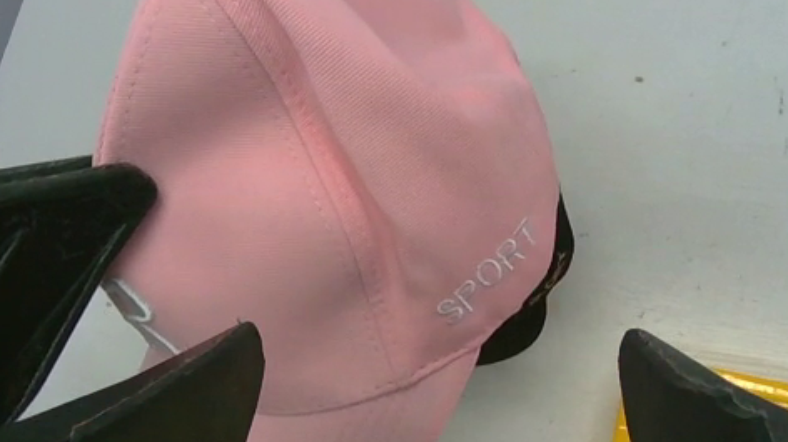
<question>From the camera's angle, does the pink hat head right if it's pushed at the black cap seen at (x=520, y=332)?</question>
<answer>yes</answer>
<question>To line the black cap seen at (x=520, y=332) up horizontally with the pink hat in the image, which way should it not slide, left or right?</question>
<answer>right</answer>
